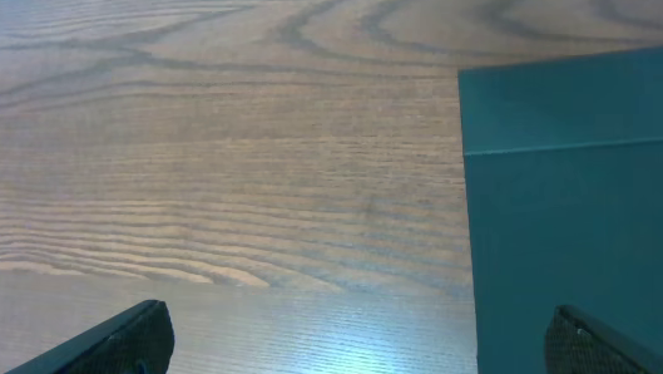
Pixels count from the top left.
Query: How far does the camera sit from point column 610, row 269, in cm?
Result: Approx. 25.9 cm
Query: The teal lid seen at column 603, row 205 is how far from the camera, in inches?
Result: Approx. 11.2 in
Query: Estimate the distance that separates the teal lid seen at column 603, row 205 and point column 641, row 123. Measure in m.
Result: Approx. 0.080 m
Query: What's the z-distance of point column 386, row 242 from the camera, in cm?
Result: Approx. 35.7 cm
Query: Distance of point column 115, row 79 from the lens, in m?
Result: Approx. 0.480 m
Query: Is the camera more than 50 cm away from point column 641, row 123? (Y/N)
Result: N
